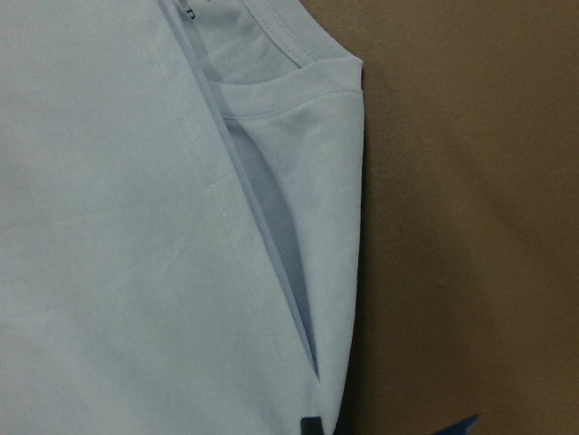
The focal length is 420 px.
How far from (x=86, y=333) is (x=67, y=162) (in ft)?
0.298

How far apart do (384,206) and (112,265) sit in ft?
0.456

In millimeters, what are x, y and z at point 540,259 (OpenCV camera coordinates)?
(107, 19, 179)

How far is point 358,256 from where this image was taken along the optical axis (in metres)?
0.193

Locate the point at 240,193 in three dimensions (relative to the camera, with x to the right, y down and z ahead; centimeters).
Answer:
(-2.4, -1.1, 20.2)

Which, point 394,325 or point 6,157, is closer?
point 394,325

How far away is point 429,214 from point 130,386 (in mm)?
159

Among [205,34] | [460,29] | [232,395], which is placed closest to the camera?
[232,395]

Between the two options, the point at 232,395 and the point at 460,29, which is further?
the point at 460,29

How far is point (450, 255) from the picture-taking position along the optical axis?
0.611 feet

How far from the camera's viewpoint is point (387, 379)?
18.5 centimetres

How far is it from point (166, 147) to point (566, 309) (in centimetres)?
20.0

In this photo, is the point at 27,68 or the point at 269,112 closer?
the point at 269,112

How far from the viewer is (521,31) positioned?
19.2cm

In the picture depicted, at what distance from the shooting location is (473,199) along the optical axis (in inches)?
7.37

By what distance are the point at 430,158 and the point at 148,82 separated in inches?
5.89

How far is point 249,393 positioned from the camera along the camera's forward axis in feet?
0.569

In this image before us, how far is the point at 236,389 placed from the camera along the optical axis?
176mm

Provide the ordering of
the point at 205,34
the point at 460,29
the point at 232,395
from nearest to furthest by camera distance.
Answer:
the point at 232,395, the point at 460,29, the point at 205,34

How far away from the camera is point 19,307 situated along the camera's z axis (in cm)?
21.9

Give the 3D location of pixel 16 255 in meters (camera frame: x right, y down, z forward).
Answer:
(-0.147, 0.021, 0.223)

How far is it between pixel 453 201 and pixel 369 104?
0.060 metres

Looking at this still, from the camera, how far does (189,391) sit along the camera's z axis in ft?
0.607
